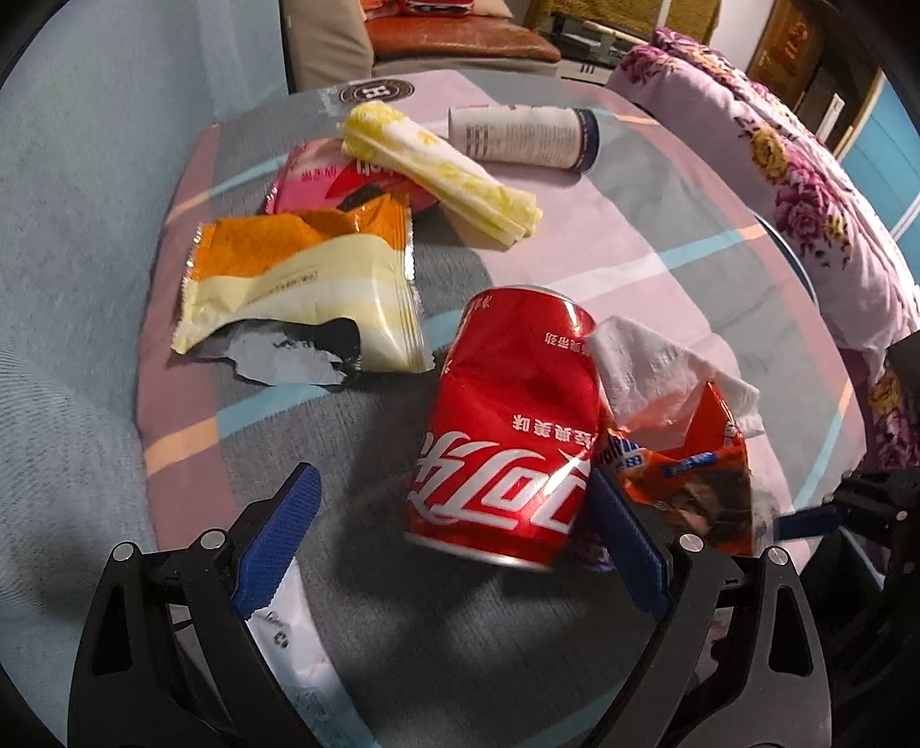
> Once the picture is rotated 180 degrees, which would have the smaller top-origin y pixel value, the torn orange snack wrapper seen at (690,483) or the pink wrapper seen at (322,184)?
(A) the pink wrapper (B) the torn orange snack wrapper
(B) the torn orange snack wrapper
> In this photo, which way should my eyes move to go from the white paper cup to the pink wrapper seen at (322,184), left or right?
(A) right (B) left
(B) left
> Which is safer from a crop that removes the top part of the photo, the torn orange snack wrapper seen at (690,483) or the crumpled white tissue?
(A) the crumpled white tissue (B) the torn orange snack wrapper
(B) the torn orange snack wrapper
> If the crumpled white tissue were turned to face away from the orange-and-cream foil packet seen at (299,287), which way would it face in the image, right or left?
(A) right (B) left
(A) right
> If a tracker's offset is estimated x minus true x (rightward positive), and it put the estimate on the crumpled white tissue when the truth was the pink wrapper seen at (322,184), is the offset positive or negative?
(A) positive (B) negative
(A) positive
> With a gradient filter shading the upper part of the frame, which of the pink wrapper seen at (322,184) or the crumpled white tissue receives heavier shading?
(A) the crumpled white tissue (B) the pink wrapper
(B) the pink wrapper
